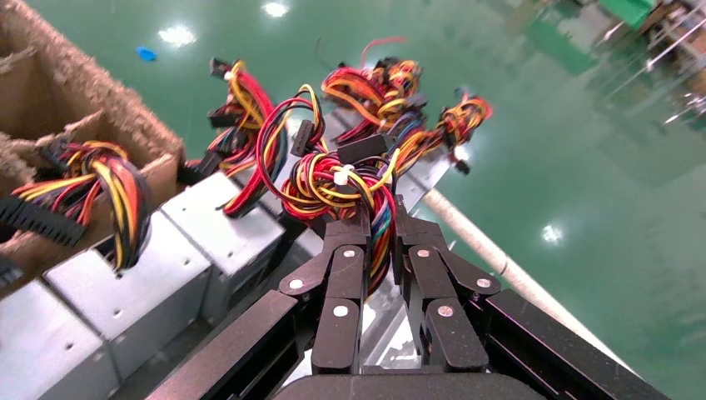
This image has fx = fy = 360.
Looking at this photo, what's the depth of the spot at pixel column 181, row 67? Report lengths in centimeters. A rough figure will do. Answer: 160 centimeters
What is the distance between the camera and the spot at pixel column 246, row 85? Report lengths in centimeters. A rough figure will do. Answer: 32 centimeters
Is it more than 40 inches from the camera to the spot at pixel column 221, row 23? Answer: yes
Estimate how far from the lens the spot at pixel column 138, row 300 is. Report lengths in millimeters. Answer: 260 millimeters
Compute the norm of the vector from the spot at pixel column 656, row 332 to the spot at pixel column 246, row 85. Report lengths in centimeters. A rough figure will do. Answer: 238 centimeters
